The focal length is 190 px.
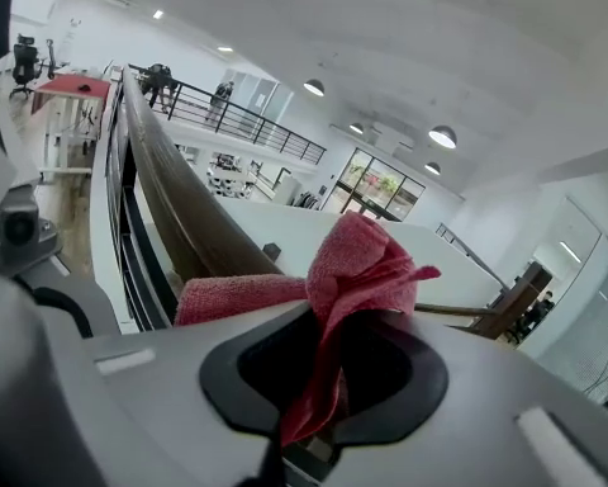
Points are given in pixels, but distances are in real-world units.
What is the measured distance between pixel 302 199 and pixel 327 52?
5502mm

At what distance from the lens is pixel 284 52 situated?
3.057 m

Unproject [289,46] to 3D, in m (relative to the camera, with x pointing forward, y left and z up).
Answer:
(2.908, 0.496, 4.257)

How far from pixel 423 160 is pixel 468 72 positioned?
3421 mm

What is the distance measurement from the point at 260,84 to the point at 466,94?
600.3 cm

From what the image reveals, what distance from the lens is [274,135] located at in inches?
204.82

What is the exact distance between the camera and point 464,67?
4.761 ft

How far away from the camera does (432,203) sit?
17.302ft

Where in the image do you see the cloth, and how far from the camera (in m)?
[352,268], 0.101 m

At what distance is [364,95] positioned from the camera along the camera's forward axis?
4.044 metres

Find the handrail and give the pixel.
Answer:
[180, 206]

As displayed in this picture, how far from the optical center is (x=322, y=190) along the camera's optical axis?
746.1 centimetres

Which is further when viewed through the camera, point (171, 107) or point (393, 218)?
point (393, 218)

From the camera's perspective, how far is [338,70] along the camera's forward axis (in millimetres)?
3403

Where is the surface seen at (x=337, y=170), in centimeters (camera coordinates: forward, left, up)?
(697.3, -127.3, 282.4)

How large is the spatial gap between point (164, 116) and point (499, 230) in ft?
20.104

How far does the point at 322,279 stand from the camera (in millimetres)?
106

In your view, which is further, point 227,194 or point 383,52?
point 227,194

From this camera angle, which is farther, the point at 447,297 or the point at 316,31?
the point at 316,31
